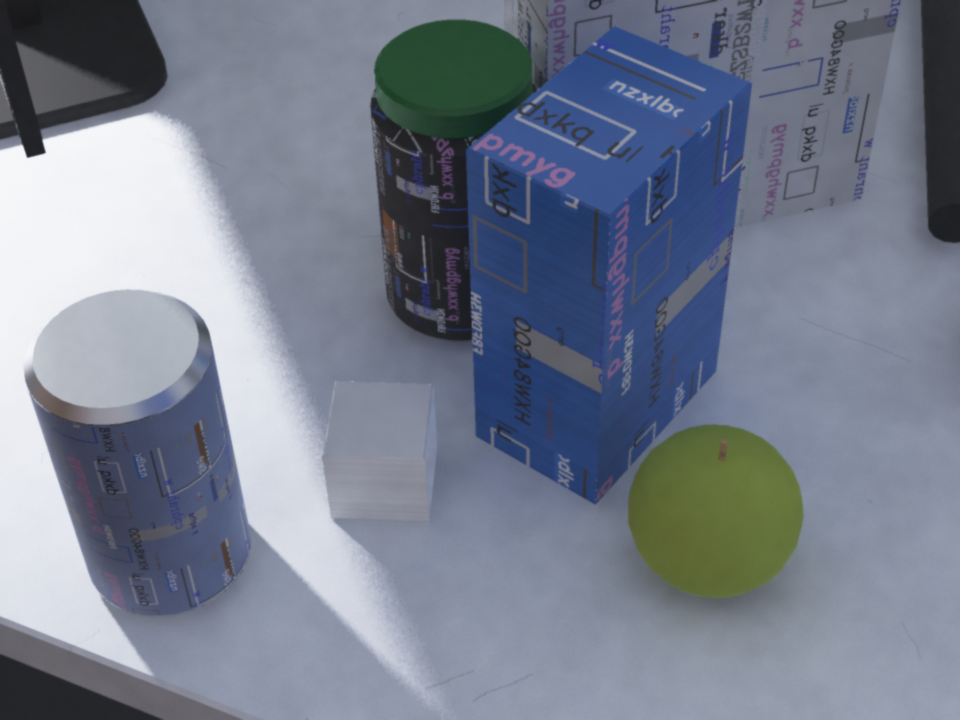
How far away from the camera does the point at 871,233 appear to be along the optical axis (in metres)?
0.782

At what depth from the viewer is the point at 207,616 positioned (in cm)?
63.7

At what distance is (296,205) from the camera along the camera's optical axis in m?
0.804

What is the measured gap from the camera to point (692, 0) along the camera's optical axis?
0.680 meters

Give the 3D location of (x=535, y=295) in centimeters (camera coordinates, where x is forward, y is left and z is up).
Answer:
(60.9, -2.1, 2.4)

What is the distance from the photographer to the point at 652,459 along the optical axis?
24.42 inches

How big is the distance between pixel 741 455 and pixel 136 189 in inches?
14.28

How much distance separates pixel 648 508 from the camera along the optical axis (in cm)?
61.0

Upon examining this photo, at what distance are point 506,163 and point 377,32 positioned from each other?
1.161 feet

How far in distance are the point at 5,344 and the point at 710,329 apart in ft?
1.050

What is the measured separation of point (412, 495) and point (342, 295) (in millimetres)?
141

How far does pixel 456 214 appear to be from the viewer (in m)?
0.675

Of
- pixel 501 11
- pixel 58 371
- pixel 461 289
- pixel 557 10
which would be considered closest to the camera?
pixel 58 371

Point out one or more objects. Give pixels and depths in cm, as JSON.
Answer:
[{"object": "can", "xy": [141, 449], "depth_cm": 56.1}, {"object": "box", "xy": [602, 256], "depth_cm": 57.0}]

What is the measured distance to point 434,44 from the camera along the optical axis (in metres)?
0.670

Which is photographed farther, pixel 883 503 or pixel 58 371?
pixel 883 503

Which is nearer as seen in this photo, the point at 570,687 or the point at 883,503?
the point at 570,687

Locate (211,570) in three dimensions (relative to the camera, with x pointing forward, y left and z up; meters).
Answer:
(0.625, 0.104, -0.081)
